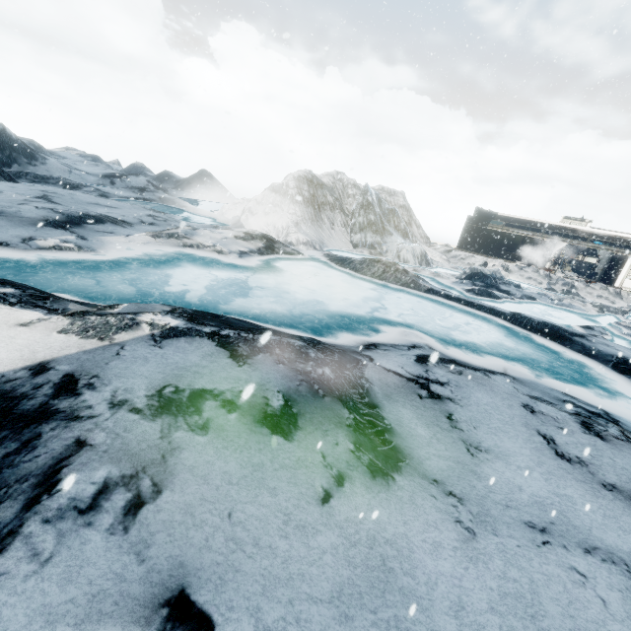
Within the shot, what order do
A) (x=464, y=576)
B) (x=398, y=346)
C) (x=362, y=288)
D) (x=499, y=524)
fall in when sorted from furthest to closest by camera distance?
(x=362, y=288) → (x=398, y=346) → (x=499, y=524) → (x=464, y=576)

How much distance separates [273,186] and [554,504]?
76.9ft

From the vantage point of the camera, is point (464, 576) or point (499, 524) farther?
point (499, 524)

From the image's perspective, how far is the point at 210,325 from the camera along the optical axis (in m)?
5.47

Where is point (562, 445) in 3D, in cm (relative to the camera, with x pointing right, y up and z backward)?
(397, -208, -507)

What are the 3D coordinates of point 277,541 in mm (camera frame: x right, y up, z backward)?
(-327, -1947, -2715)

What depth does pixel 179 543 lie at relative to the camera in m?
2.49

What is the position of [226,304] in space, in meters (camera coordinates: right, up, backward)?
(-2.69, 0.34, -9.52)

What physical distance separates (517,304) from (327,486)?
60.6 feet

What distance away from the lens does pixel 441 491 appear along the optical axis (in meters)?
3.79

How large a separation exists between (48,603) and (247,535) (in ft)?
4.30

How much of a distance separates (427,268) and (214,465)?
23177 millimetres

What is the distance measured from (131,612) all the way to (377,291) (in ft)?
44.5

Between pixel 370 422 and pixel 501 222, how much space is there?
36.2 meters

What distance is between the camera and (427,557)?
2.93m

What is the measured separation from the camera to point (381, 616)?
2.40 meters

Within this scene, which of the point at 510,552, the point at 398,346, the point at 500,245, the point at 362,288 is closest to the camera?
the point at 510,552

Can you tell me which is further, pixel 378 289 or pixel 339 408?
pixel 378 289

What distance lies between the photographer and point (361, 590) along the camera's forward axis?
2545 mm

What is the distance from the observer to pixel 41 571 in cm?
214

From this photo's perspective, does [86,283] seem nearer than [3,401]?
No

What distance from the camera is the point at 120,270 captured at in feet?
33.6

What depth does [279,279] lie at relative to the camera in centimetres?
1308
